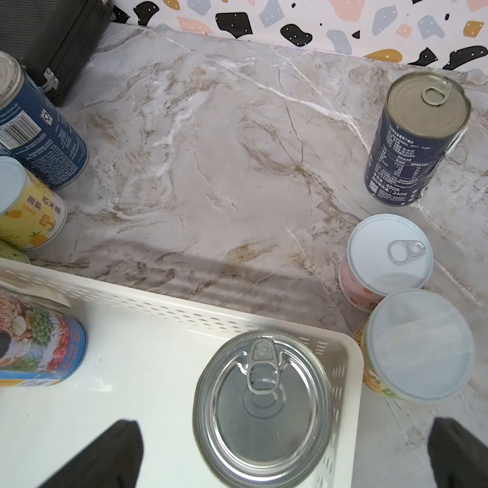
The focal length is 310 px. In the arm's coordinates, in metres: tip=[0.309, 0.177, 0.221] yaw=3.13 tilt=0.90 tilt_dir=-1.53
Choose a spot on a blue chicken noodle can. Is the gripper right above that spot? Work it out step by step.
Blue chicken noodle can: pixel (263, 409)
Spot straight below the gripper: (297, 424)
Offset right in the picture ≈ -0.021 m
Offset up in the picture ≈ 0.008 m
Picture right, in the arm's axes = (cos(yaw), sin(yaw)) = (cos(3.13), sin(3.13)) = (-1.000, 0.012)
Picture up, in the arm's axes = (-sin(yaw), cos(yaw)) = (-0.012, -1.000)
Move = offset right * picture right + offset up * picture up = -0.021 * (-1.000, 0.012) + 0.008 * (-0.012, -1.000) = (0.021, -0.008) m
Target = tip + move = (0.309, 0.177) + (0.021, -0.008) = (0.330, 0.169) m
Distance to move = sqrt(0.021^2 + (-0.008)^2) = 0.022 m
Lined up (within 0.02 m)? 0.022 >= 0.02, so no
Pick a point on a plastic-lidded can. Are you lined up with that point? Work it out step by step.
Plastic-lidded can: pixel (414, 343)
Spot straight below the gripper: (297, 424)
Offset right in the picture ≈ 0.082 m
Offset up in the picture ≈ 0.050 m
Picture right, in the arm's axes = (cos(yaw), sin(yaw)) = (cos(3.13), sin(3.13)) = (-1.000, 0.012)
Picture up, in the arm's axes = (-sin(yaw), cos(yaw)) = (-0.012, -1.000)
Move = offset right * picture right + offset up * picture up = 0.082 * (-1.000, 0.012) + 0.050 * (-0.012, -1.000) = (-0.083, -0.049) m
Target = tip + move = (0.309, 0.177) + (-0.083, -0.049) = (0.226, 0.128) m
Distance to move = sqrt((-0.083)^2 + (-0.049)^2) = 0.096 m
Lined up (within 0.02 m)? 0.096 >= 0.02, so no
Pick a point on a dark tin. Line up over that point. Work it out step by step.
Dark tin: pixel (414, 134)
Spot straight below the gripper: (297, 424)
Offset right in the picture ≈ 0.101 m
Offset up in the picture ≈ 0.211 m
Picture right, in the arm's axes = (cos(yaw), sin(yaw)) = (cos(3.13), sin(3.13)) = (-1.000, 0.012)
Picture up, in the arm's axes = (-sin(yaw), cos(yaw)) = (-0.012, -1.000)
Move = offset right * picture right + offset up * picture up = 0.101 * (-1.000, 0.012) + 0.211 * (-0.012, -1.000) = (-0.104, -0.210) m
Target = tip + move = (0.309, 0.177) + (-0.104, -0.210) = (0.205, -0.033) m
Distance to move = sqrt((-0.104)^2 + (-0.210)^2) = 0.234 m
Lined up before moving (within 0.02 m)? 0.234 >= 0.02, so no
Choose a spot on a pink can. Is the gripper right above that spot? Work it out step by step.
Pink can: pixel (381, 262)
Spot straight below the gripper: (297, 424)
Offset right in the picture ≈ 0.072 m
Offset up in the picture ≈ 0.120 m
Picture right, in the arm's axes = (cos(yaw), sin(yaw)) = (cos(3.13), sin(3.13)) = (-1.000, 0.012)
Picture up, in the arm's axes = (-sin(yaw), cos(yaw)) = (-0.012, -1.000)
Move = offset right * picture right + offset up * picture up = 0.072 * (-1.000, 0.012) + 0.120 * (-0.012, -1.000) = (-0.073, -0.119) m
Target = tip + move = (0.309, 0.177) + (-0.073, -0.119) = (0.236, 0.058) m
Distance to move = sqrt((-0.073)^2 + (-0.119)^2) = 0.140 m
Lined up (within 0.02 m)? 0.140 >= 0.02, so no
